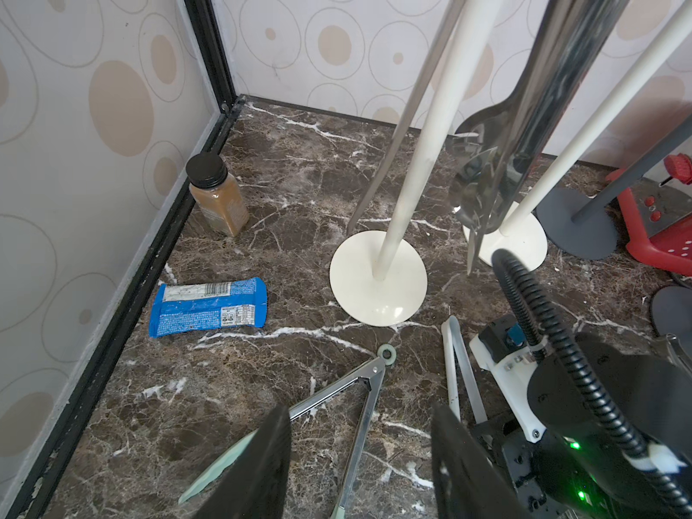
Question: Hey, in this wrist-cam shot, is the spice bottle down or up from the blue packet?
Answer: up

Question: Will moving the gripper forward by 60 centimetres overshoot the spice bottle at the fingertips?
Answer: yes

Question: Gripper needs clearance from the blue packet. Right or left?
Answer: right

